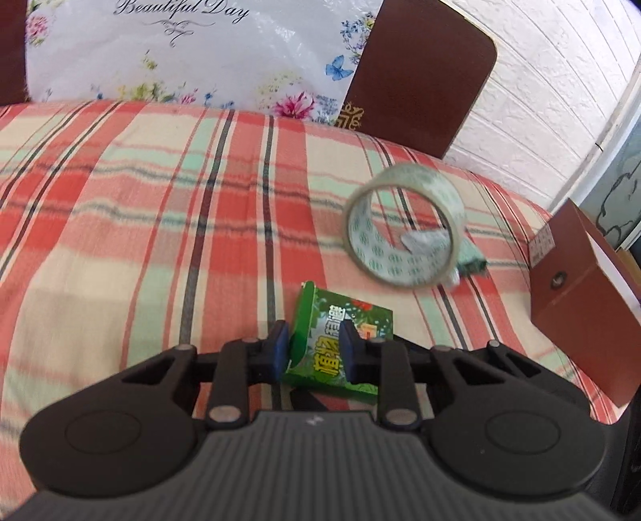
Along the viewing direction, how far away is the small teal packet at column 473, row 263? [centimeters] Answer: ~23.9 cm
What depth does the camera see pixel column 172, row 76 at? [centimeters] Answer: ~29.3 cm
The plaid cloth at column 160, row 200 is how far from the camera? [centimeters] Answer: ~19.8 cm
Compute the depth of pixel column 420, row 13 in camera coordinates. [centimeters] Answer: ~27.0 cm
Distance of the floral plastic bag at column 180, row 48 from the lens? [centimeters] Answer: ~26.7 cm
